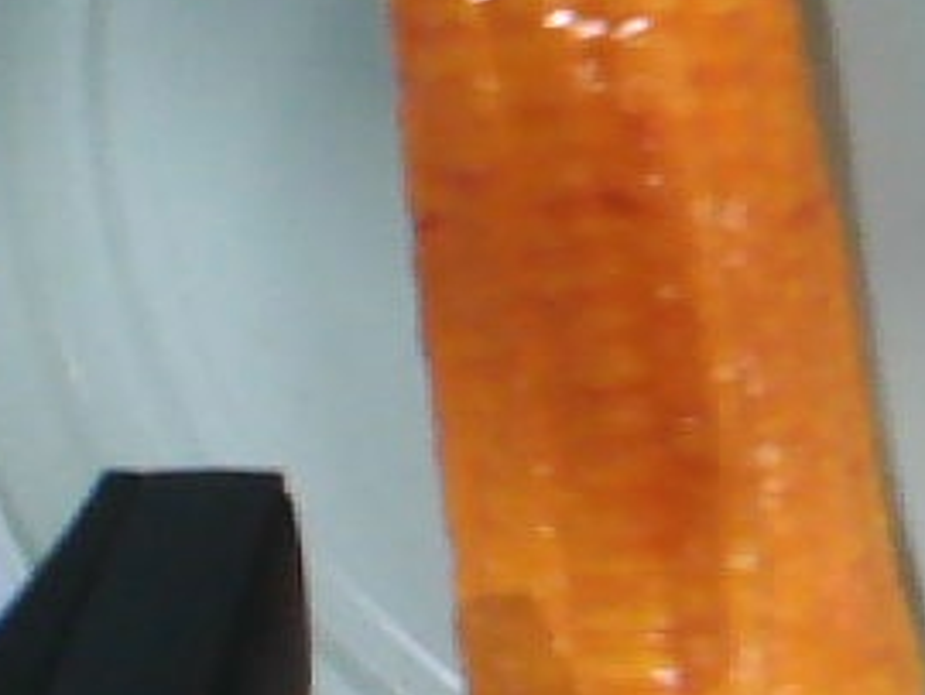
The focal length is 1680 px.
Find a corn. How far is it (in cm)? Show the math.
Position in the image: (697, 679)
Opposite edges: (424, 324), (848, 263)
Apparent size = sqrt((848 - 424)^2 + (324 - 263)^2) = 428 px
Actual size ≈ 4.0 cm
Depth = focal length * actual size / apparent size = 1680 * 4.0 / 428 = 15.7 cm
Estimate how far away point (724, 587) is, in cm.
14.6
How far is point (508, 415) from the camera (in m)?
0.15
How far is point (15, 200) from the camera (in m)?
0.20
